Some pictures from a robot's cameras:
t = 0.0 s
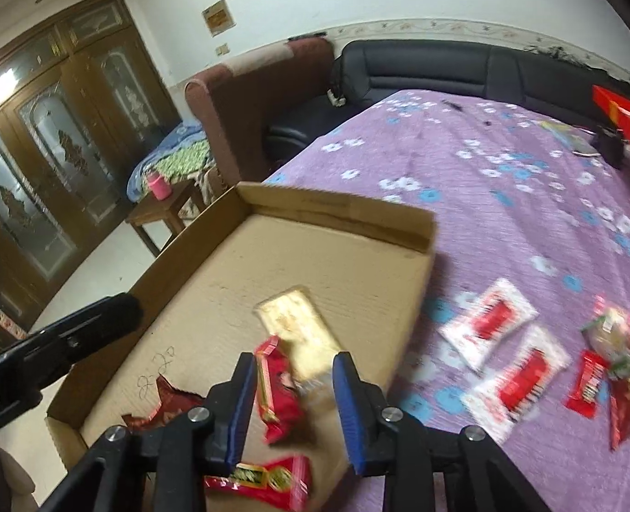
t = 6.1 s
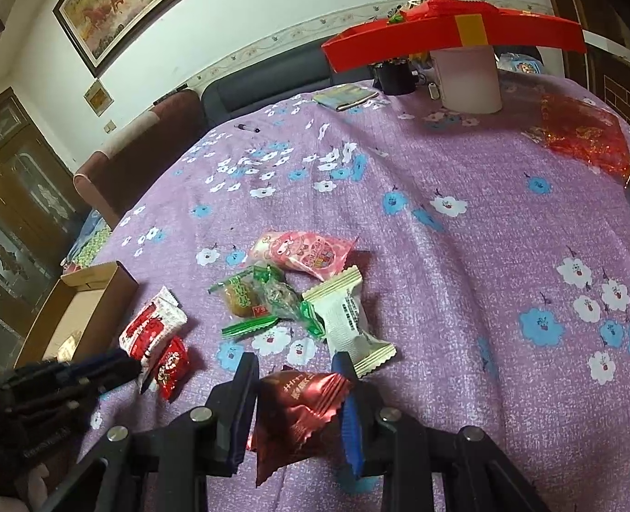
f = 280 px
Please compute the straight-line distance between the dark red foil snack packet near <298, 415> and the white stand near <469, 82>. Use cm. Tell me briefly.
Close to 36.3 cm.
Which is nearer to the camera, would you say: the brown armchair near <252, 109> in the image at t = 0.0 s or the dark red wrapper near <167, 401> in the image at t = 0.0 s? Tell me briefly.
The dark red wrapper, it seems.
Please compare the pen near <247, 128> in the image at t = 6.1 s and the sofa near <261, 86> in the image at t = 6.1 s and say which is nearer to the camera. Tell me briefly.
Closer: the pen
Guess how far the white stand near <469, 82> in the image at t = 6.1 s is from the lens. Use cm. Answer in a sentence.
It's about 25.0 cm away.
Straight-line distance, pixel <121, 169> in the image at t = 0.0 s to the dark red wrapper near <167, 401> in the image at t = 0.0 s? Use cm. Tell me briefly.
About 313.1 cm, straight-line.
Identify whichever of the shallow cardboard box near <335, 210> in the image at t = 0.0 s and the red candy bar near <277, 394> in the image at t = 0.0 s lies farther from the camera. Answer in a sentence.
I'd go with the shallow cardboard box.
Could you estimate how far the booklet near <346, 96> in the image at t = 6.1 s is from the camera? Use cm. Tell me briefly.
43.2 cm or so.
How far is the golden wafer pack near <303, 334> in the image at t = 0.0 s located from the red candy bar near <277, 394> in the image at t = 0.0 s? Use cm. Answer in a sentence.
It's about 4.6 cm.
